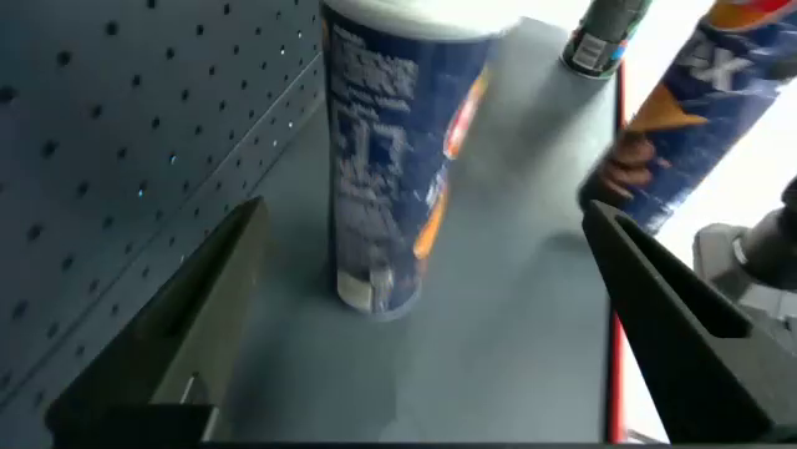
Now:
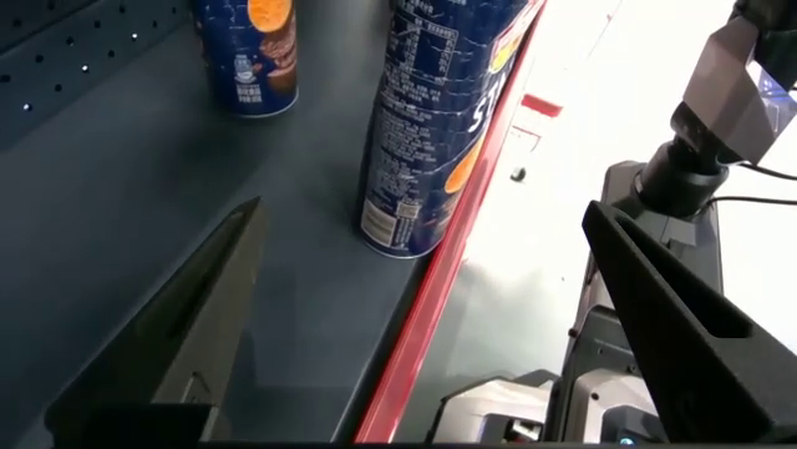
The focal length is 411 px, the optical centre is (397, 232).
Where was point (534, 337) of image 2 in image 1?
hidden
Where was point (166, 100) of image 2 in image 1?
[295, 267]
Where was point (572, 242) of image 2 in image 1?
hidden
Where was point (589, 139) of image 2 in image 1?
hidden
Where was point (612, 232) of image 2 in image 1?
on the gripper
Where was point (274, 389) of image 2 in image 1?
out of view
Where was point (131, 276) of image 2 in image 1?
out of view
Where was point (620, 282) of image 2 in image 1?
on the gripper
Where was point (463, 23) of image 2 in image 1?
moved
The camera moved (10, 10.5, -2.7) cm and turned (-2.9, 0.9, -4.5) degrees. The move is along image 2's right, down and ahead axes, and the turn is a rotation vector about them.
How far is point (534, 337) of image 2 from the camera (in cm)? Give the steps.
Match in image 1: hidden, so can't triangulate
Depth: about 124.7 cm
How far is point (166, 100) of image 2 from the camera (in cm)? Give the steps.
Match in image 1: (295, 267)
Lens distortion: small
With the camera's turn undone = (295, 267) rotated by (2.9, -0.9, 4.5) degrees = (287, 238)
Disparity in y = 238 - 100 = 138 px
Pixels from centre = 238 - 232 = 6 px
Depth = (focal length * move down - pixels from centre * move ahead) / disparity = (411 * 10.5 - 6 * (-2.7)) / 138 = (4315.5 - (-16.2)) / 138 = 4331.7 / 138 = 31.4 cm
